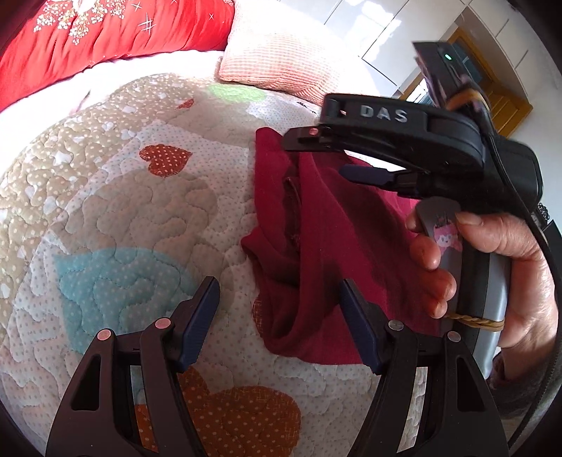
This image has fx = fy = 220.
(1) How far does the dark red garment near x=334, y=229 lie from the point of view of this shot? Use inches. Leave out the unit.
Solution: 6
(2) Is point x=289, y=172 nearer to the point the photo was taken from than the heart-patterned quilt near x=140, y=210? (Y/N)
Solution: N.
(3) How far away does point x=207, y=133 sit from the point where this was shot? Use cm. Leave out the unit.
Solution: 19
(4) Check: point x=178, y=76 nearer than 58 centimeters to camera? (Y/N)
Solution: Y.
